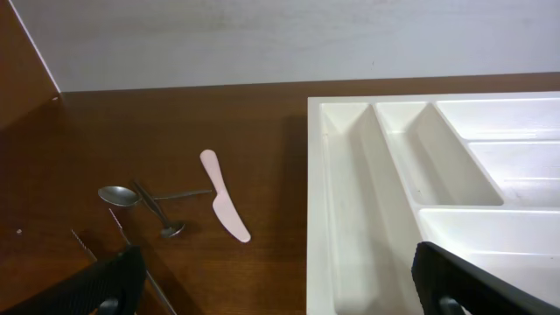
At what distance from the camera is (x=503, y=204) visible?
245mm

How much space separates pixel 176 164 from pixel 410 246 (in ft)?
1.014

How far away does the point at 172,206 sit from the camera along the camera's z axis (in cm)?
33.0

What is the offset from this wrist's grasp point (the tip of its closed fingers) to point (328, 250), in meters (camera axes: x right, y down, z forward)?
(0.038, 0.039, 0.128)

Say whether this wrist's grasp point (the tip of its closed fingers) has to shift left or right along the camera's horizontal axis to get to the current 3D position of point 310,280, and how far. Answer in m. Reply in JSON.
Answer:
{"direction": "right", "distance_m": 0.021}

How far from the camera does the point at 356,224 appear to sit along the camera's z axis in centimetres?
29.7

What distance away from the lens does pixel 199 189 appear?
13.87 inches

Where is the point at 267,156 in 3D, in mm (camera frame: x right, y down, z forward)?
(-20, -3, 400)

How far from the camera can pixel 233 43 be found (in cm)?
57.1

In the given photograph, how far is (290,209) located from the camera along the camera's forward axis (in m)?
0.317

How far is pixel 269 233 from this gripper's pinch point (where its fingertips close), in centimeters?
20.3

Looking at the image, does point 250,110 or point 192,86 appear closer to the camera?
point 250,110

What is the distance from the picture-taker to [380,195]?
32.1 centimetres

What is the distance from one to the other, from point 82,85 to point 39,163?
287mm

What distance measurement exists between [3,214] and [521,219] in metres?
0.545

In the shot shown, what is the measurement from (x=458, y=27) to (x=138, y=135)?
2.009 feet

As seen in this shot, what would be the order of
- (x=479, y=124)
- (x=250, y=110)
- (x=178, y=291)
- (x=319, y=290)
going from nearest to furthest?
(x=319, y=290) → (x=178, y=291) → (x=479, y=124) → (x=250, y=110)

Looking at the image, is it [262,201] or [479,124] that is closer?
[262,201]

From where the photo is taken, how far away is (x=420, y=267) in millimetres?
92

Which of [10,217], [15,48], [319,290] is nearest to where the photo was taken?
[319,290]

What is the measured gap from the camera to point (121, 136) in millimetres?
468

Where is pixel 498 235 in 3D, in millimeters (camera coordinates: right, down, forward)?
(191, 68, 248)

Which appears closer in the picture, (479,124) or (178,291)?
(178,291)

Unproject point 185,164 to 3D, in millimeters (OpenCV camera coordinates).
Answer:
(-134, 9, 394)

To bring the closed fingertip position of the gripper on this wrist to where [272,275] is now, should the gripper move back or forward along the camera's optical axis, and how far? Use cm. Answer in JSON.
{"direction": "forward", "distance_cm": 16.0}

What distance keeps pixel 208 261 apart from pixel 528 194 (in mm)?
354

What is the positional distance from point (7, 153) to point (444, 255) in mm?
612
